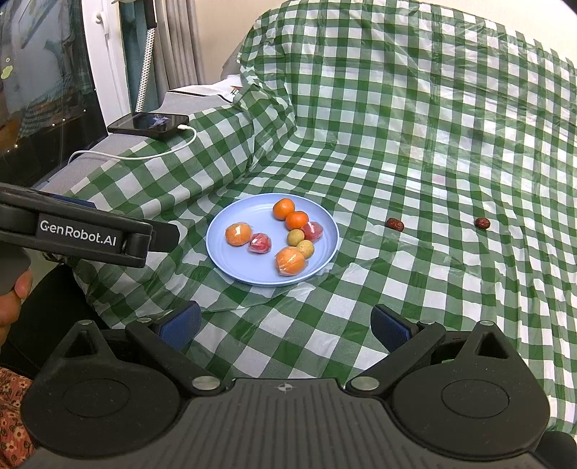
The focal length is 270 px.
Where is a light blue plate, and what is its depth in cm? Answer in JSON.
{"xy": [249, 267], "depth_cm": 38.0}
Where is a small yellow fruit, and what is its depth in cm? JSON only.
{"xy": [295, 236], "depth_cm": 39.9}
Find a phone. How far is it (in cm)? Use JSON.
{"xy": [147, 124], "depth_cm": 39.3}
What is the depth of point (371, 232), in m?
0.43
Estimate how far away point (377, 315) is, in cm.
12.3
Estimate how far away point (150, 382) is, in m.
0.05
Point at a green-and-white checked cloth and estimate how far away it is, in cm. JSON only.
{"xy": [427, 116], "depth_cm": 53.3}
